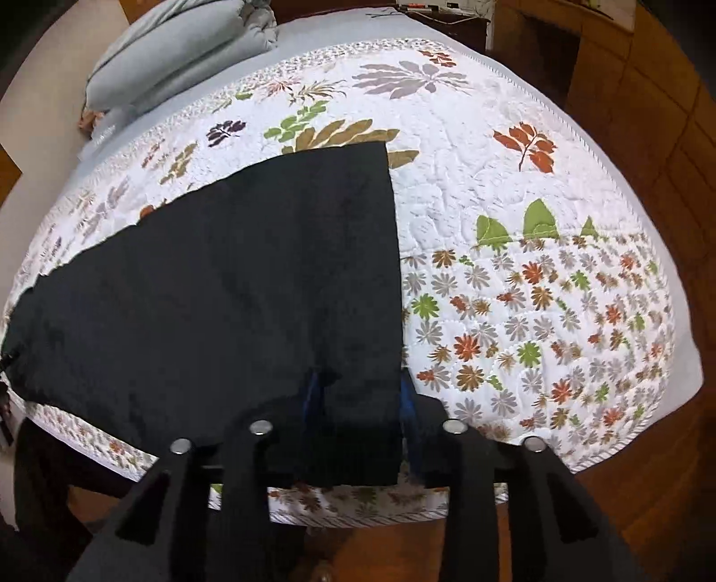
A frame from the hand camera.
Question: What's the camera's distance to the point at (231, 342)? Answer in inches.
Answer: Roughly 5.8 inches.

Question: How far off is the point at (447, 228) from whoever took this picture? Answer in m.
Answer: Estimated at 0.155 meters.

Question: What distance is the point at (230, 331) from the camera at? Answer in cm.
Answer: Depth: 14.9 centimeters.

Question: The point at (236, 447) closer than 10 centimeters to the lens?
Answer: yes

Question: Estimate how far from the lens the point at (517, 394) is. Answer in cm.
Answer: That's 11.6 centimeters.

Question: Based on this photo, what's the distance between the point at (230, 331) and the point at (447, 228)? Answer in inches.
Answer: Close to 5.6 inches.

